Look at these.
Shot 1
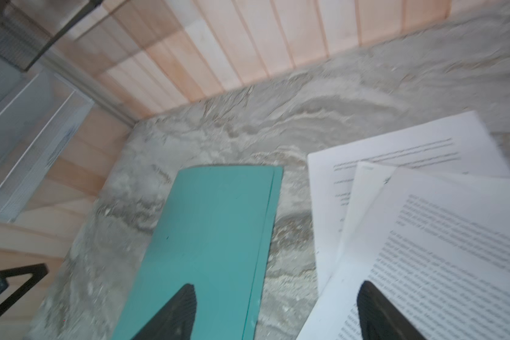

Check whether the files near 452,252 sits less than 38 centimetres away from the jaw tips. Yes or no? Yes.
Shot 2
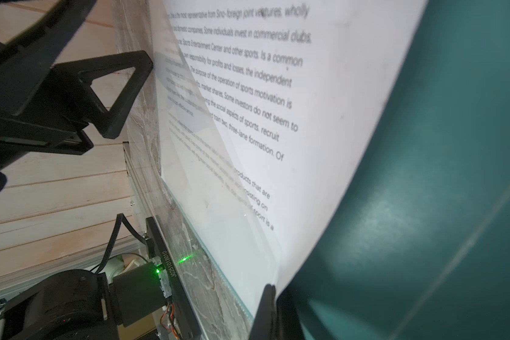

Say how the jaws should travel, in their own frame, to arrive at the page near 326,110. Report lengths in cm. 1.6 centimetres to the right; 7.8 centimetres up; 0.1 centimetres back.
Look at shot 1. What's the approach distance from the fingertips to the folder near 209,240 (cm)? 20.1 centimetres.
